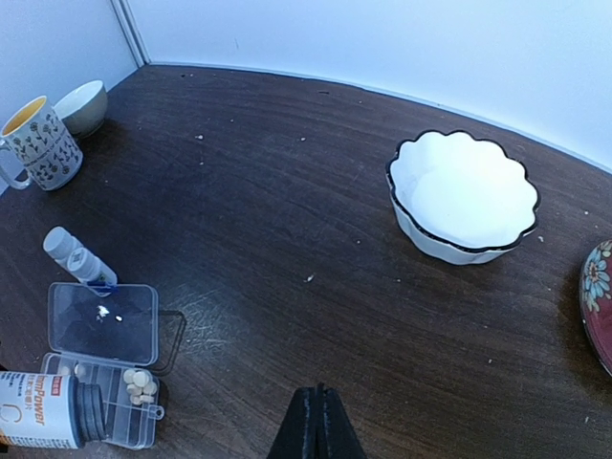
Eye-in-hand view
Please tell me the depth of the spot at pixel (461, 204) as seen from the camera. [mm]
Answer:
284 millimetres
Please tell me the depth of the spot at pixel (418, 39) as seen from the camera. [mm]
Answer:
360 millimetres
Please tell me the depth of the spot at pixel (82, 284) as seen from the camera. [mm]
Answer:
245 millimetres
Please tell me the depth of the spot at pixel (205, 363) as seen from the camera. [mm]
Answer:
228 millimetres
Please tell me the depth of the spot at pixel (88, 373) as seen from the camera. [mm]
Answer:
219 millimetres
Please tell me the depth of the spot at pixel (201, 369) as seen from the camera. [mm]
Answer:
226 millimetres
